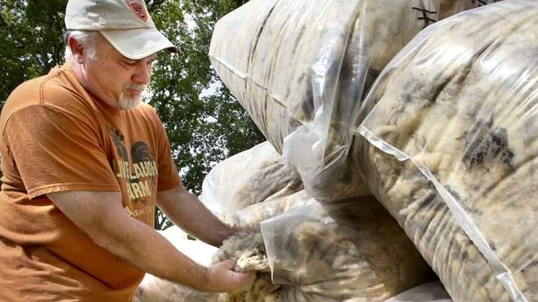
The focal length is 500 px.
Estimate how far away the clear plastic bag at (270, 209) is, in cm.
178.9
